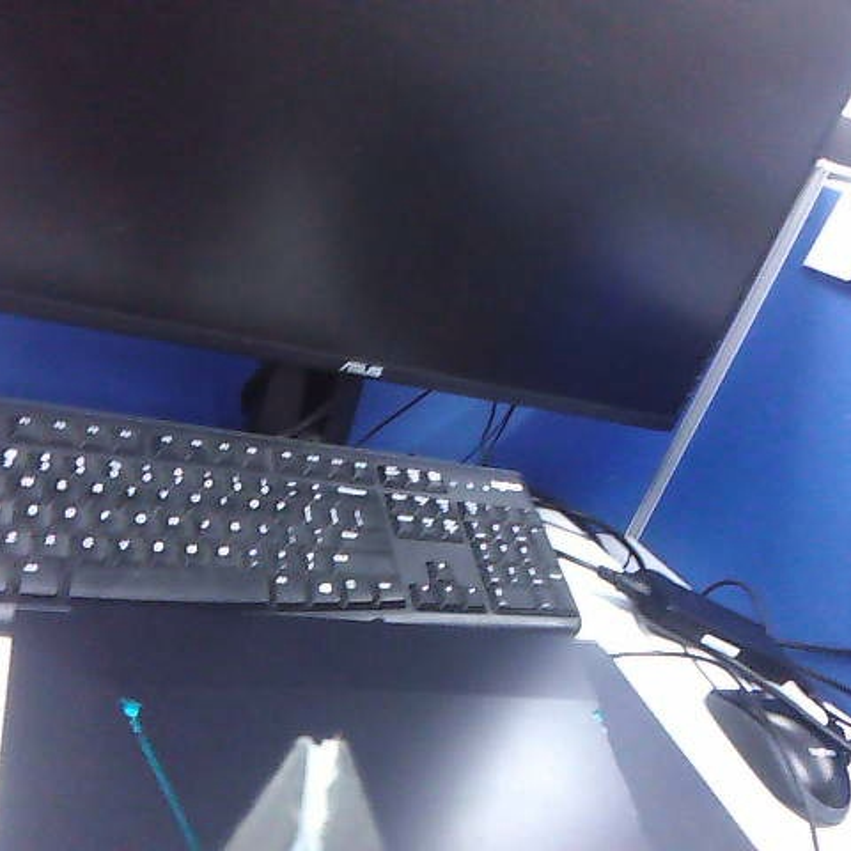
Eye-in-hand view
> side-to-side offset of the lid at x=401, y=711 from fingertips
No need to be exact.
Right by 1 centimeter
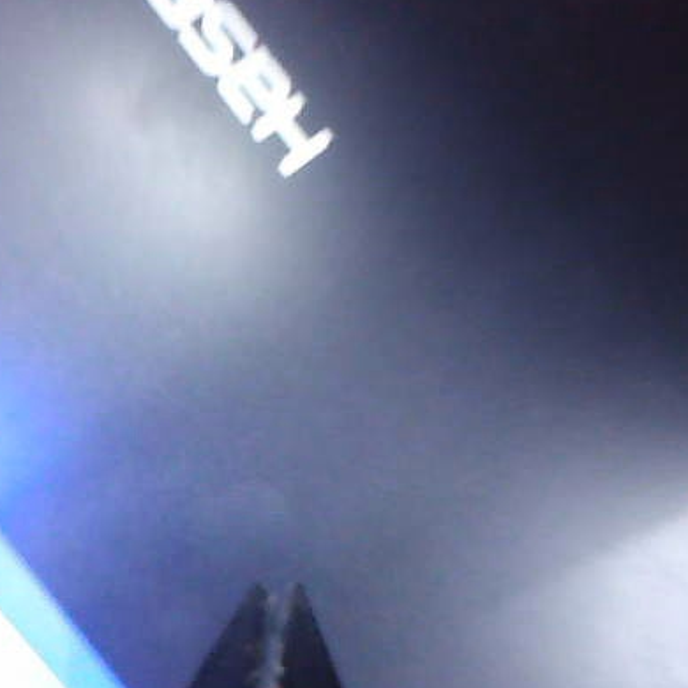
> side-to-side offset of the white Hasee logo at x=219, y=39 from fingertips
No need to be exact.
Left by 3 centimeters
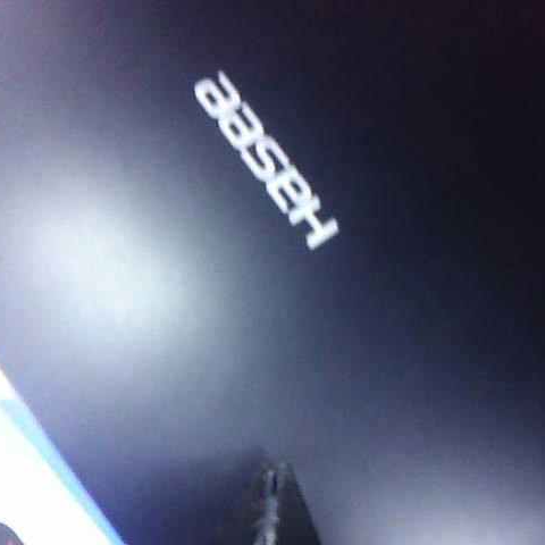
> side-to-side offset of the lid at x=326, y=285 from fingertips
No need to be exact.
Right by 1 centimeter
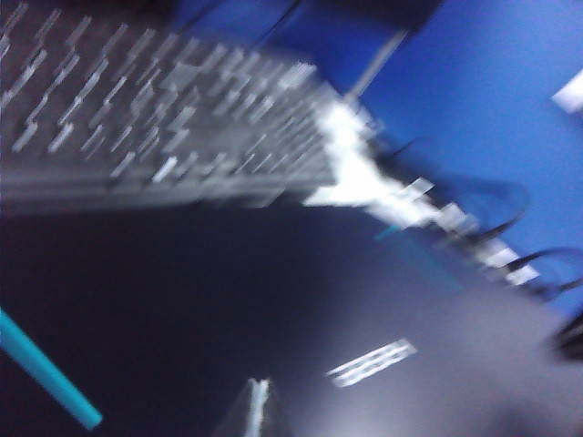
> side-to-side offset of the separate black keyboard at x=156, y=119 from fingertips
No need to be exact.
Left by 10 centimeters
